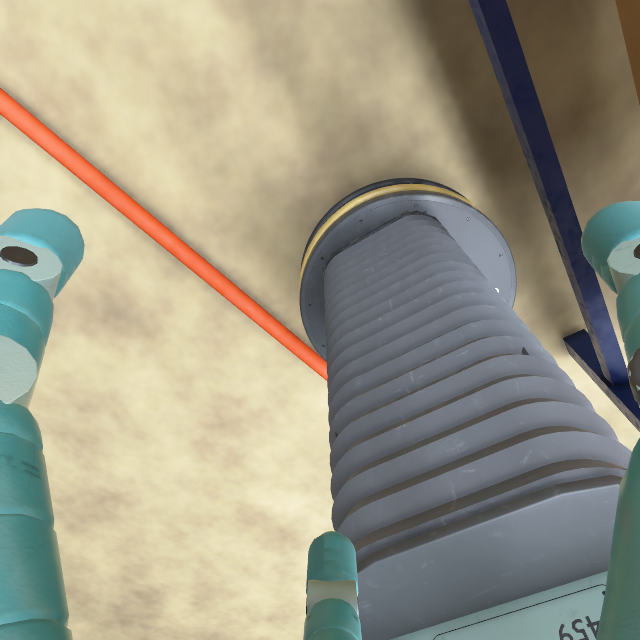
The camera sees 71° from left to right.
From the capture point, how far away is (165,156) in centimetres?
120.2

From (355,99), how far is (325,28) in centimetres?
16.9

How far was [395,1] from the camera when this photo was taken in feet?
3.418

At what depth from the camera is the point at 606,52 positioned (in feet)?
3.585

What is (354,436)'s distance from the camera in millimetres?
538

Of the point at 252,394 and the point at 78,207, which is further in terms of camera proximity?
the point at 252,394

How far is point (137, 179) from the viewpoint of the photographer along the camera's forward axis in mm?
1230

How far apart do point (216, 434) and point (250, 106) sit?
1.121m

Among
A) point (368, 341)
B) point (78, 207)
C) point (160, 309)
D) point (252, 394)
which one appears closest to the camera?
point (368, 341)

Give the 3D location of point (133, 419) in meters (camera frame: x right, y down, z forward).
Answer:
(-0.677, 0.361, 1.636)

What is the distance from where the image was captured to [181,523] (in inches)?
75.20

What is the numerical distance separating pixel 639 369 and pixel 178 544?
88.42 inches

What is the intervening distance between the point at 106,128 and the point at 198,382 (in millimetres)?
823

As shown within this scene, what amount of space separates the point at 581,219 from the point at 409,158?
53.5 centimetres

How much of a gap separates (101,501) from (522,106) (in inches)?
78.15

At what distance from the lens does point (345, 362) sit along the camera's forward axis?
68.2cm

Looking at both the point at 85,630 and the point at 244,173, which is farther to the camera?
the point at 85,630

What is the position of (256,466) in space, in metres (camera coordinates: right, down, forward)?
(-0.247, 0.570, 1.752)

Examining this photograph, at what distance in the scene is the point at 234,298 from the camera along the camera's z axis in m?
1.355

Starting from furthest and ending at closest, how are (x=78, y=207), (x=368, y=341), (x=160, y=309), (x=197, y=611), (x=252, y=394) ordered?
(x=197, y=611)
(x=252, y=394)
(x=160, y=309)
(x=78, y=207)
(x=368, y=341)

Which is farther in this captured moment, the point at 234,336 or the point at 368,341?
the point at 234,336

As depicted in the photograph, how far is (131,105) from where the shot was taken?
45.00 inches

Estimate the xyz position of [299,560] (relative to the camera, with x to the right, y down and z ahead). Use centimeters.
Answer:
(-9.3, 108.6, 203.5)
